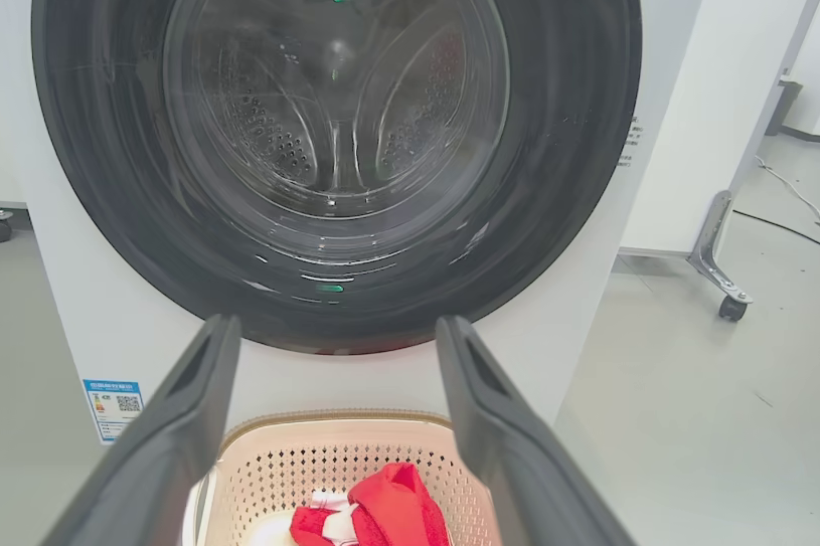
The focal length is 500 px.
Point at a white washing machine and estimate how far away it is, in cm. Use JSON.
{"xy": [344, 77], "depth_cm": 44.2}
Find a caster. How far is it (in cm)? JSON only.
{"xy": [733, 309], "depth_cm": 98.1}
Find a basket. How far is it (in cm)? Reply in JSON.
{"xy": [295, 455], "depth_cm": 52.6}
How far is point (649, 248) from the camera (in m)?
1.11
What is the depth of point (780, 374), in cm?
84.5
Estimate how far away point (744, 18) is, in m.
0.85
